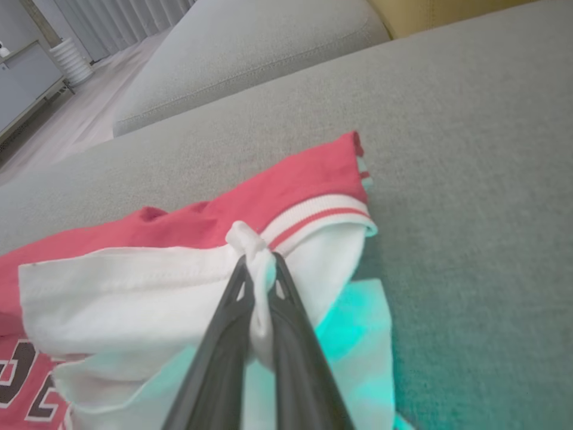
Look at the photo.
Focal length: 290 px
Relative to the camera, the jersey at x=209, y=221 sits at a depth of 15.9 cm.
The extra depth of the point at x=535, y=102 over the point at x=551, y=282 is 6.8 cm.
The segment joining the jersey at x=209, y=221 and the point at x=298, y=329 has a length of 10.3 cm.
